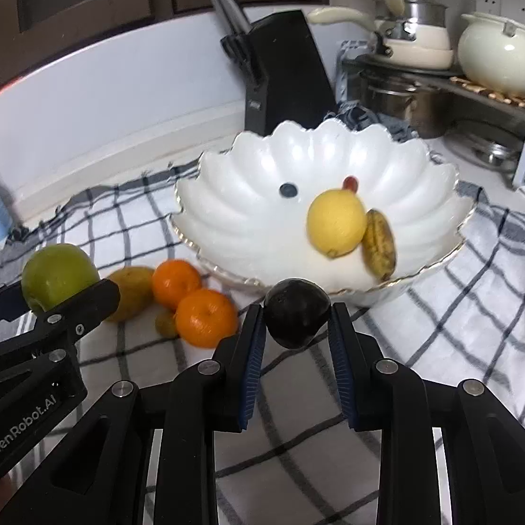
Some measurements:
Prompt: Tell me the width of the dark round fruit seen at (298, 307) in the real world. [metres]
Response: approximately 0.025 metres

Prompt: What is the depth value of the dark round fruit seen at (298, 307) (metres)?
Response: approximately 0.110 metres

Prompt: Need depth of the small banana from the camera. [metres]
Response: approximately 0.231 metres

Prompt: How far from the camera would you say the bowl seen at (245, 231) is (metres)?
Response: approximately 0.307 metres

